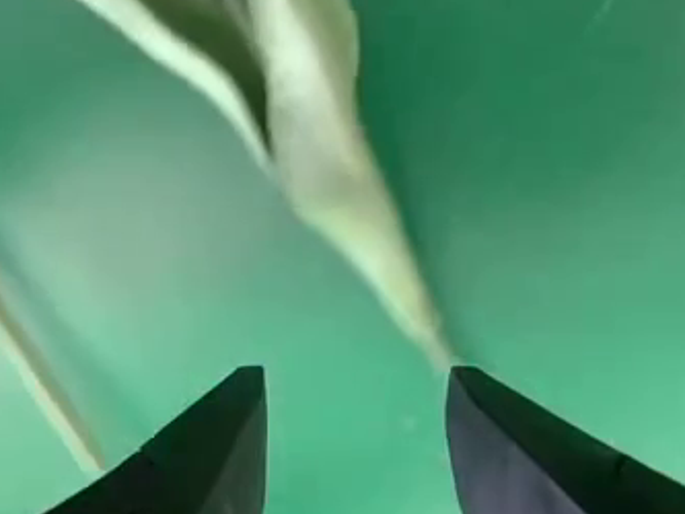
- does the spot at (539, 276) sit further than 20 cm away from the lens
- No
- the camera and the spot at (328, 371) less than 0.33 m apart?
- Yes
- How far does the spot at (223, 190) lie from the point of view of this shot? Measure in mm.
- The camera is 137 mm from the spot at (223, 190).
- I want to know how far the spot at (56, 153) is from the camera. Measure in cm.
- Estimated at 13.6 cm.
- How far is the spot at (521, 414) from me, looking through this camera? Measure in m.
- Its depth is about 0.087 m.
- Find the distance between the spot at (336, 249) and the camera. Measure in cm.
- Maybe 14.2 cm.
